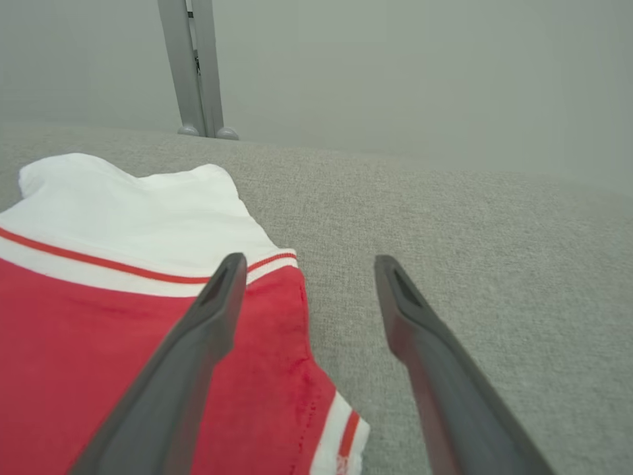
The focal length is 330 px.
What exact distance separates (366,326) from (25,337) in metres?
0.14

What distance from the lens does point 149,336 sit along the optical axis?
0.412 ft

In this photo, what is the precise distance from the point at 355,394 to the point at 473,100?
54.2 centimetres

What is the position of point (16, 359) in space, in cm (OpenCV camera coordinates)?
(-11.0, 4.5, 11.1)

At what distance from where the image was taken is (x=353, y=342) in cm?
14.4

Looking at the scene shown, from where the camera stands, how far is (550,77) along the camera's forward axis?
501 millimetres

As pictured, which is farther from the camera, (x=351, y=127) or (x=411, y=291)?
(x=351, y=127)

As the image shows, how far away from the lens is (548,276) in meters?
0.19

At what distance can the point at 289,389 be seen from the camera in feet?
0.38

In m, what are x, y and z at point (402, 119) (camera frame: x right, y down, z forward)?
(0.144, -0.197, 0.552)

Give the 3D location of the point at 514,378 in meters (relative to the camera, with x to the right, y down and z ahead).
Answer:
(0.085, 0.060, 0.143)

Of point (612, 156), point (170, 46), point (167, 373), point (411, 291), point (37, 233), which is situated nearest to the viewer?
point (167, 373)

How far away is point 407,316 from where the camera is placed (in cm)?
8.3

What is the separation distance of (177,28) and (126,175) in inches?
15.49

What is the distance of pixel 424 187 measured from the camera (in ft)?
0.83

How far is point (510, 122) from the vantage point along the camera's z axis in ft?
1.81

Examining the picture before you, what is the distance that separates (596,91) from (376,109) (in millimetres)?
338

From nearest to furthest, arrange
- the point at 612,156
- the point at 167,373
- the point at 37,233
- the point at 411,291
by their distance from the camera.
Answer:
the point at 167,373, the point at 411,291, the point at 37,233, the point at 612,156

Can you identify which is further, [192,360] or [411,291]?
[411,291]

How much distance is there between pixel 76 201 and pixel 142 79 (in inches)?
17.79

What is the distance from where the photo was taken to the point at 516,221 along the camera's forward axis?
23.3 centimetres

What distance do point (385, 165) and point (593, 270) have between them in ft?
0.52
